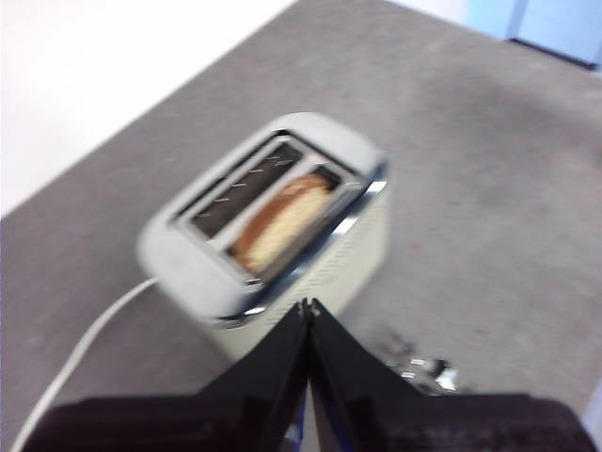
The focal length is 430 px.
Question: Tell me the distance between the camera and point (544, 283).
(A) 27.4 cm (B) 14.1 cm (C) 53.4 cm
Answer: (C) 53.4 cm

Question: Please compute the straight-line distance between point (302, 375) and point (449, 127).
(A) 66.0 cm (B) 18.3 cm (C) 34.8 cm
Answer: (A) 66.0 cm

Question: Tell me the distance from the viewpoint to point (240, 196).
(A) 44.5 cm (B) 24.2 cm
Answer: (A) 44.5 cm

Question: Taking depth into account, what's the distance between point (198, 387) and point (200, 224)?
(A) 10.0 cm (B) 21.6 cm (C) 46.8 cm
Answer: (B) 21.6 cm

Question: Are the camera and point (134, 230) separated by more than 50 cm?
(A) Yes (B) No
Answer: (A) Yes

Question: Tell me how far into the scene point (302, 375) sits, measured from the camera.
(A) 23.9 cm (B) 5.2 cm (C) 51.5 cm (D) 11.1 cm
Answer: (D) 11.1 cm

